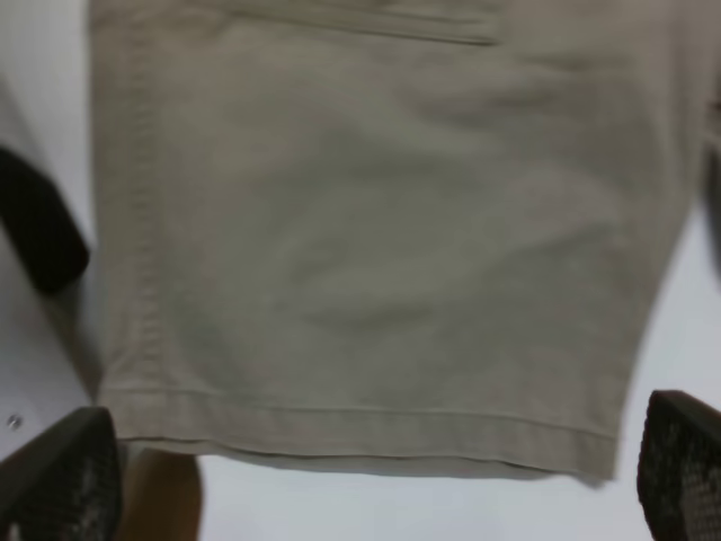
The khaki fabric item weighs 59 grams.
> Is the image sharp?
No, it looks soft and somewhat blurry.
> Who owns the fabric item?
Can't tell from the photo.
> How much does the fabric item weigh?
It weighs 59 grams.
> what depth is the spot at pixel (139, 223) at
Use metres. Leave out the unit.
0.296
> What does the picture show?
A piece of khaki fabric with stitched edges lies on a white surface, with dark gripper fingers at the lower corners.
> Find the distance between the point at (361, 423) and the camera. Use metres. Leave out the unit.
0.312
